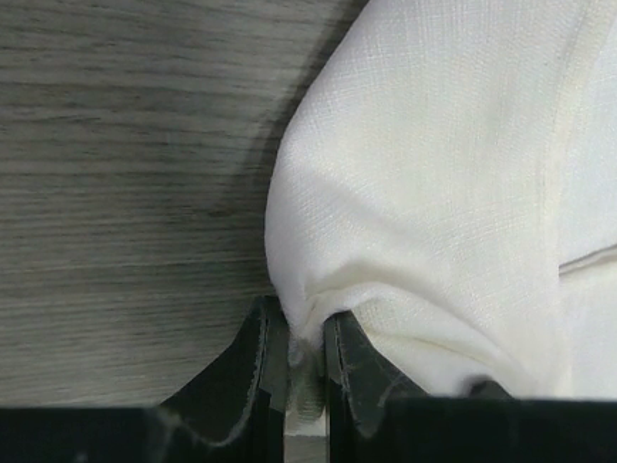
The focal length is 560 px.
- the point at (367,253) depth value: 17 cm
- more remote of the point at (562,239) and the point at (356,239): The point at (562,239)
- distance camera to the point at (549,101): 16 cm
- estimated depth of the point at (316,246): 16 cm
- depth reading for the point at (238,151): 14 cm
